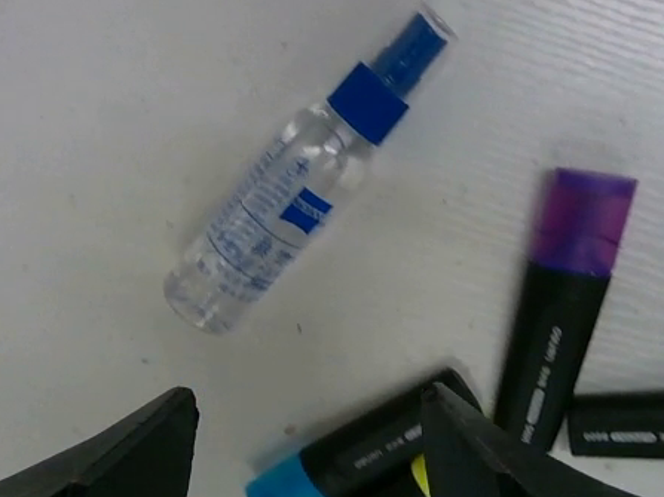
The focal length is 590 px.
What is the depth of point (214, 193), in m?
0.23
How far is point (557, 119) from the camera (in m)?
0.19
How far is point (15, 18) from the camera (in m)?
0.22
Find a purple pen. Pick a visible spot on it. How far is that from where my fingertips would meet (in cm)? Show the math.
Where the fingertips would meet: pixel (307, 397), depth: about 14.9 cm
Purple pen: pixel (584, 214), depth: about 18.6 cm
Forward = object depth - fingertip depth = 18.6 - 14.9 = 3.7 cm
Right of the fingertips: about 8.7 cm
Down from the fingertips: about -5.3 cm
Total distance = sqrt(forward^2 + right^2 + down^2) = sqrt(3.7^2 + 8.7^2 + (-5.3)^2) = 10.8 cm
